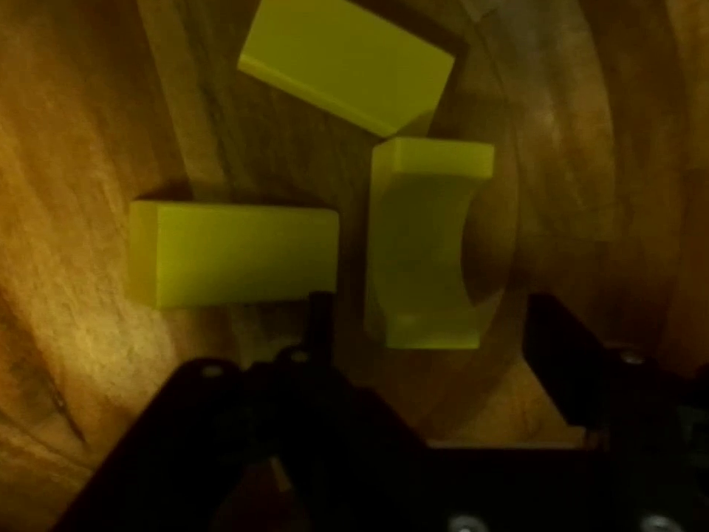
**Question:** Find the real distance, not the image one, between the arched block at [414, 237] and the rectangular block at [244, 256]. Use centimeters.
**Answer:** 5.4 centimetres

**Question:** What's the distance to the rectangular block at [244, 256] from the camera position (centimeters)?
**Answer:** 15.7 centimetres

**Question:** In this picture, how far from the camera is the arched block at [414, 237] (centimeters)?
**Answer:** 17.4 centimetres

**Question:** Tell me the distance between the camera and the spot at pixel [436, 230]. Use centimeters.
**Answer:** 17.6 centimetres

**Question:** What's the z-distance of the spot at pixel [687, 307] from the camera (centimeters)?
**Answer:** 15.8 centimetres

**Question:** Tell me how far into the scene the spot at pixel [104, 130] sits, measured from the camera. Use centimeters.
**Answer:** 15.4 centimetres

**Question:** Which is closest to the camera between the spot at pixel [55, 508] and the spot at pixel [251, 493]?
**Answer:** the spot at pixel [55, 508]

